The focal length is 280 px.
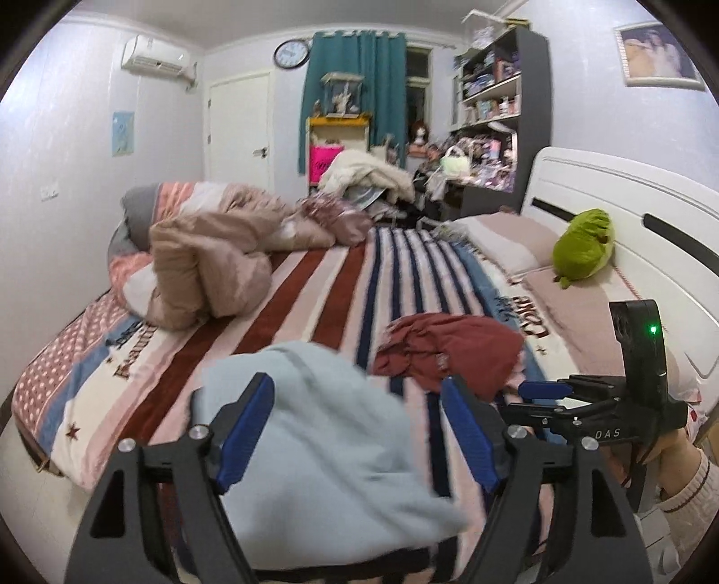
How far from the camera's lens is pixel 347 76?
203.5 centimetres

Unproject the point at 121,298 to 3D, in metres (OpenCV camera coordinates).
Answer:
(-0.732, -0.017, 0.619)

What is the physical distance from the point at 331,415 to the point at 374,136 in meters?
2.94

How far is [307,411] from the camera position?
19.9cm

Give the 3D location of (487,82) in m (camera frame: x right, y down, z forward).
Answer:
(1.000, -1.705, 1.436)

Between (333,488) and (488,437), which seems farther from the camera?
(333,488)

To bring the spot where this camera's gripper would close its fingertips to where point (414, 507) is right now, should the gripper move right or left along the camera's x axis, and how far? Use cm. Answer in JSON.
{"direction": "right", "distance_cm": 3.6}

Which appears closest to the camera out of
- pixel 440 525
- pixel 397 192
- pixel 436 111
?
pixel 440 525

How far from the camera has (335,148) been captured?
2435 mm

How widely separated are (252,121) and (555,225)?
313.1 cm

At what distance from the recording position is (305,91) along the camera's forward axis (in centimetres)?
224.9

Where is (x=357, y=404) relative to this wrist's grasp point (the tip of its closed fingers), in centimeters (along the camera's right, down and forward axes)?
(0.0, 4.9, 8.8)

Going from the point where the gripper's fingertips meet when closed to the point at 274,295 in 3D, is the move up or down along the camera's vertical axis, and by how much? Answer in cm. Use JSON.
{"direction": "up", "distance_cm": 5.8}

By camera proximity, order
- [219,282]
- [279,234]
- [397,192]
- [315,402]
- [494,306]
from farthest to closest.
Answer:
[397,192]
[279,234]
[494,306]
[219,282]
[315,402]

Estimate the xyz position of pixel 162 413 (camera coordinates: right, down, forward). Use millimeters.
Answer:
(-349, 197, 373)

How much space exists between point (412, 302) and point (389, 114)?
99.70 inches

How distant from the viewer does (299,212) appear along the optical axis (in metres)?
1.12

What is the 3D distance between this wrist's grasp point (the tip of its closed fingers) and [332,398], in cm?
10.1

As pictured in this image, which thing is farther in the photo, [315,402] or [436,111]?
[436,111]

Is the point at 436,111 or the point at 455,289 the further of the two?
the point at 436,111

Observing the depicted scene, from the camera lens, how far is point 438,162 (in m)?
2.30

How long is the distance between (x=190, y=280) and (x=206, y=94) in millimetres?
3404

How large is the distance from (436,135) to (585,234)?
8.185ft

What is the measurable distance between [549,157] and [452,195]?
706 mm

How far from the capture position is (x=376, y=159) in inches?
70.35

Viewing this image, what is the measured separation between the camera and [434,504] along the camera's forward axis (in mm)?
137

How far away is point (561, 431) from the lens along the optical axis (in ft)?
0.45
